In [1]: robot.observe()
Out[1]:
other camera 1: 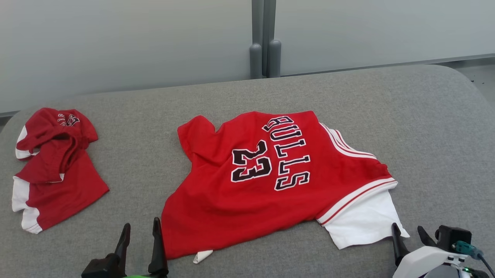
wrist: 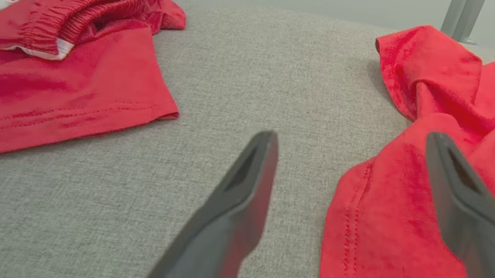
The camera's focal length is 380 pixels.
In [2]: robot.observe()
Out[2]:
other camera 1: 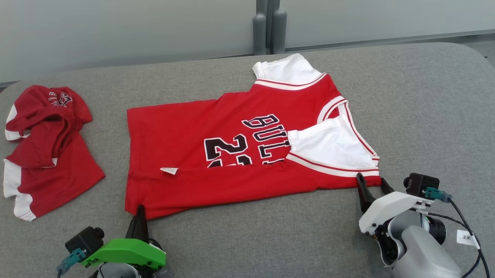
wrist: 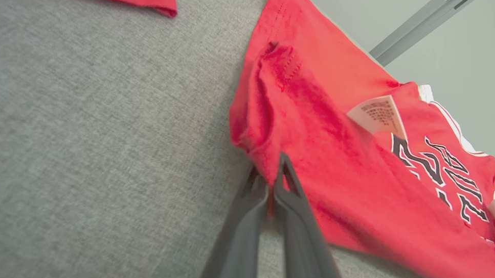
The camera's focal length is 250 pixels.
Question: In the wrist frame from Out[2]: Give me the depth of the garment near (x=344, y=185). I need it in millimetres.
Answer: Roughly 143 millimeters from the viewpoint.

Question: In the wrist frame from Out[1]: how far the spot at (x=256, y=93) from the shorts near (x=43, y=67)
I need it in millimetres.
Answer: 135 millimeters or so.

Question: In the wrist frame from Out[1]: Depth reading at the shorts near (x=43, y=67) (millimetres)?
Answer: The shorts near (x=43, y=67) sits about 272 millimeters away.

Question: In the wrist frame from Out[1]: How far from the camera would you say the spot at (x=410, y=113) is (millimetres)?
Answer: Maybe 264 millimeters.

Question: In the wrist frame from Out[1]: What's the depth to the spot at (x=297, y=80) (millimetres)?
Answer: 298 millimeters, roughly.

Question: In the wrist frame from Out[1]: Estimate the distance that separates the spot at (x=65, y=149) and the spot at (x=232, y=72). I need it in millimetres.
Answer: 123 millimeters

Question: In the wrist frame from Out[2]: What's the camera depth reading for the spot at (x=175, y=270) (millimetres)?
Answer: That's 92 millimeters.

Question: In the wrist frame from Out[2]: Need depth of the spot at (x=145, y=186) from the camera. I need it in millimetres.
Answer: It's 99 millimeters away.

